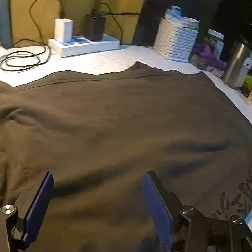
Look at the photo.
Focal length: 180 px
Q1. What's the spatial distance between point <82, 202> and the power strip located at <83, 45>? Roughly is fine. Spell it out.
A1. three hundred sixty-five millimetres

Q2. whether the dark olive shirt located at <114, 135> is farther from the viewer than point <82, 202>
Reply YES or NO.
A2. YES

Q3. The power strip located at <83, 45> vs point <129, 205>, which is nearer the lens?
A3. point <129, 205>

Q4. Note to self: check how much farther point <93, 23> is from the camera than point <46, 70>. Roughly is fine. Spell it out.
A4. sixty-seven millimetres

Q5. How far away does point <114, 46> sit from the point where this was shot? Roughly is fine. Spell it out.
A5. four hundred sixty-five millimetres

